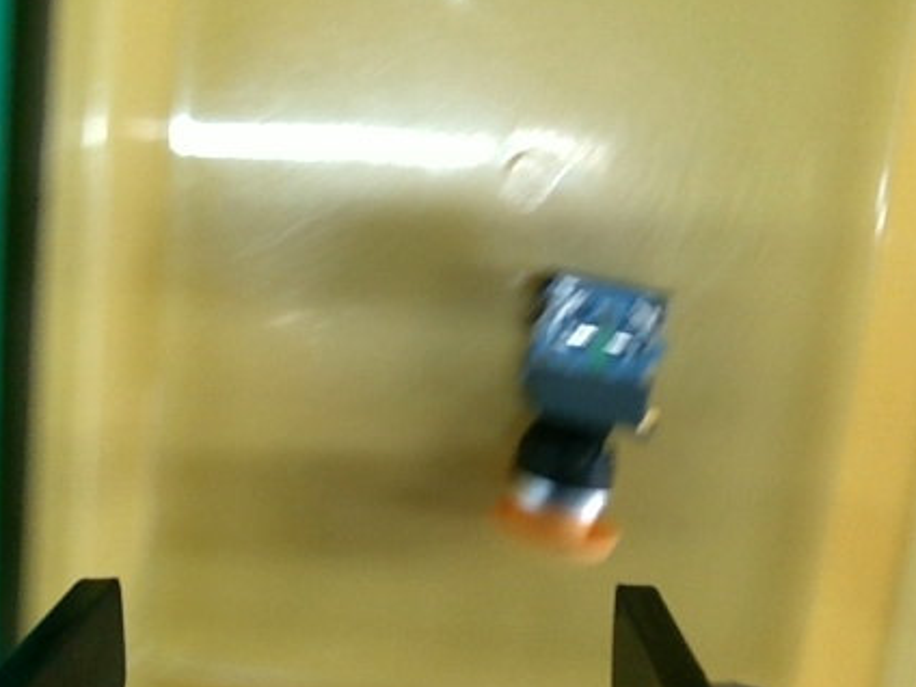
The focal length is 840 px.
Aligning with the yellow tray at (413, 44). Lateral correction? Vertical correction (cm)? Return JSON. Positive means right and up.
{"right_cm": 0.7, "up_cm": 12.6}
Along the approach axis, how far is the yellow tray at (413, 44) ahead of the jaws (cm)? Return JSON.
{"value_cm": 10.0}
